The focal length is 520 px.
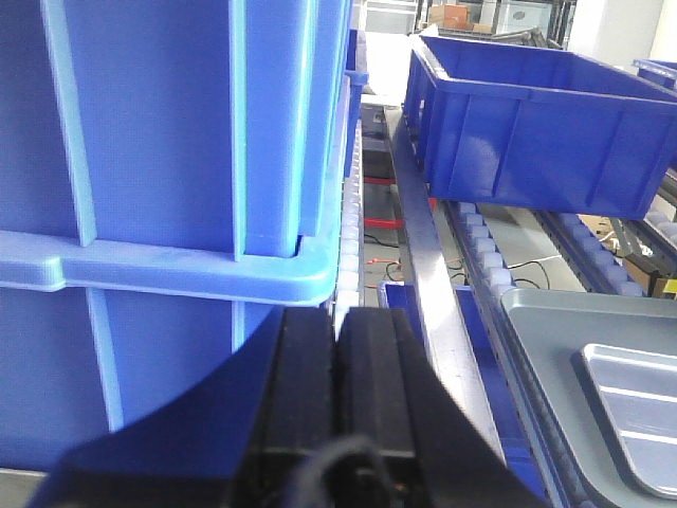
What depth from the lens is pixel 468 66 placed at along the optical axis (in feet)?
3.465

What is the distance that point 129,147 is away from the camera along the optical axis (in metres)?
0.227

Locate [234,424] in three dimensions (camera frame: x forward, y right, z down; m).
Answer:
(0.071, -0.012, 0.026)

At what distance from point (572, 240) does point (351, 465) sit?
0.750m

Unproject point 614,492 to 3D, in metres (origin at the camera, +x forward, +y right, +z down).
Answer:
(0.309, 0.170, 0.155)

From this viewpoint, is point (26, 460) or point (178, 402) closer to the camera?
point (178, 402)

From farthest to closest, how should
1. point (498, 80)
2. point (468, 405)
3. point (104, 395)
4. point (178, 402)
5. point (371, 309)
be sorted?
point (498, 80) → point (468, 405) → point (104, 395) → point (371, 309) → point (178, 402)

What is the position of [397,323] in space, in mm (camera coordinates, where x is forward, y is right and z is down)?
(105, 15, 19)

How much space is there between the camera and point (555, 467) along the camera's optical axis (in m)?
0.359

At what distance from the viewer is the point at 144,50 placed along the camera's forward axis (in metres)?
0.205

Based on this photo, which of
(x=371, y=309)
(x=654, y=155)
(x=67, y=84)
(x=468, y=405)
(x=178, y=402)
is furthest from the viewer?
(x=654, y=155)

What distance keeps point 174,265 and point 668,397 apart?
378mm

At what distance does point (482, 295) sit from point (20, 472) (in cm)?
42.9

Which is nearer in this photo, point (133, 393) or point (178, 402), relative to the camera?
point (178, 402)

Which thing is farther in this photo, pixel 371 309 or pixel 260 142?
pixel 260 142

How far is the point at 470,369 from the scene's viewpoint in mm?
441

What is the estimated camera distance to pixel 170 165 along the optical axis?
230 millimetres

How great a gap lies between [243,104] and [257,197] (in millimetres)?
43

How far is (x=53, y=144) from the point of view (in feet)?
0.728

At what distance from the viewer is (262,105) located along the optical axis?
0.715ft

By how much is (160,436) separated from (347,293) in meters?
0.421

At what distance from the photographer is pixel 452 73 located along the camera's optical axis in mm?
1070

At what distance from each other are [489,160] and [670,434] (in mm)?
423
